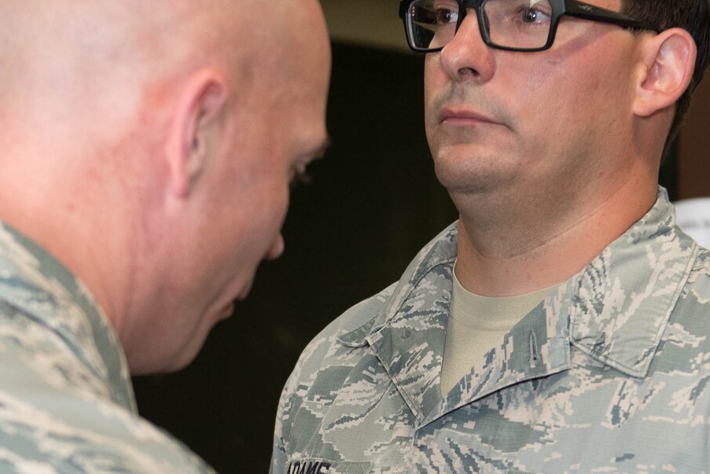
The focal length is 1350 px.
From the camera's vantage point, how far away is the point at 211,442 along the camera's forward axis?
10.4 ft

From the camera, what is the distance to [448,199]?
12.2 ft

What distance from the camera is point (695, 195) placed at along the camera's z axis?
7.51 ft

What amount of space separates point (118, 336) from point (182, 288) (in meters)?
0.05

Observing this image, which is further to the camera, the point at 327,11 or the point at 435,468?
the point at 327,11

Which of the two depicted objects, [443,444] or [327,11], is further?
[327,11]

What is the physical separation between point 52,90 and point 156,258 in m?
0.13

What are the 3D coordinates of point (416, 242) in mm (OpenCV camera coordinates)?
(164, 16, 3628)

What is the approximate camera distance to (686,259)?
1.46m

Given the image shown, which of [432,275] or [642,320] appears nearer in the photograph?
[642,320]

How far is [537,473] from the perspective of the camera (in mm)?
1367

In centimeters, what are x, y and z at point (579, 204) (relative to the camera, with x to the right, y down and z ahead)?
(25, -3, 150)

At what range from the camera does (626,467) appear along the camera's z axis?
1323 mm

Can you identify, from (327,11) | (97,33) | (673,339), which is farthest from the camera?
(327,11)

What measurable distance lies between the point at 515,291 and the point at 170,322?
27.1 inches

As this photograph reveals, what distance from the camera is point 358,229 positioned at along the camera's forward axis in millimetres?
3554

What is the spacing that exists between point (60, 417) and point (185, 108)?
23 cm

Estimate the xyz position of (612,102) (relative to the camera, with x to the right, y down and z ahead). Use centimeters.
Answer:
(28, -15, 150)

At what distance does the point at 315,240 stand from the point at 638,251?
207 centimetres

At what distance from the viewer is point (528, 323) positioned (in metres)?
1.43

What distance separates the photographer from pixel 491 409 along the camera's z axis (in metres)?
1.44

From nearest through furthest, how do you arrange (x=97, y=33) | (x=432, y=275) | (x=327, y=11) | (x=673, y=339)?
(x=97, y=33), (x=673, y=339), (x=432, y=275), (x=327, y=11)

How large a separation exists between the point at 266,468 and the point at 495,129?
191 centimetres
